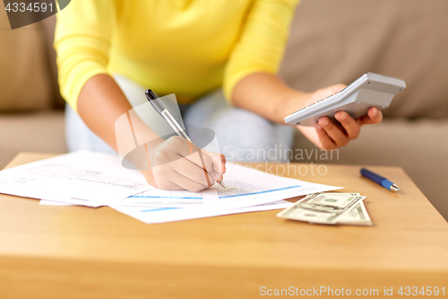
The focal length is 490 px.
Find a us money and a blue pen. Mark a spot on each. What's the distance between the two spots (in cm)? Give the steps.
Us money: pixel (323, 207), depth ~ 55.3 cm
Blue pen: pixel (380, 180), depth ~ 67.4 cm
Gap in the image plane ~ 10.6 cm
Depth gap = 67.4 - 55.3 = 12.1 cm
Straight-line distance = sqrt(gap in the image plane**2 + depth gap**2) = sqrt(10.6**2 + 12.1**2) = 16.1 cm
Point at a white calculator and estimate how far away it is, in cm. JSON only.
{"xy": [351, 100], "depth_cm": 59.8}
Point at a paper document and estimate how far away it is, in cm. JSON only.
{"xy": [231, 195], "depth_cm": 59.1}
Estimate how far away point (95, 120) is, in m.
0.70
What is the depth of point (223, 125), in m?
0.88
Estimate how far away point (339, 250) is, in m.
0.47
